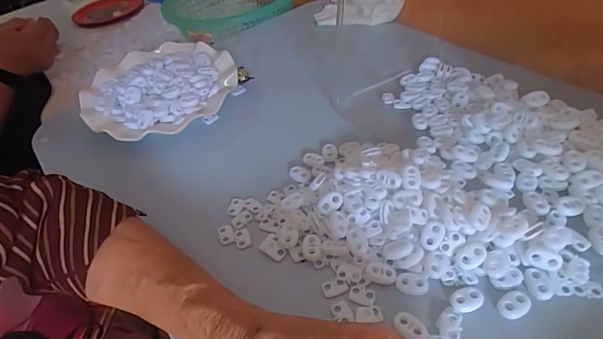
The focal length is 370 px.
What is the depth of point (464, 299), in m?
0.246
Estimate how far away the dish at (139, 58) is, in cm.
45.0
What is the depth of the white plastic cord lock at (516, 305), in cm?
24.2
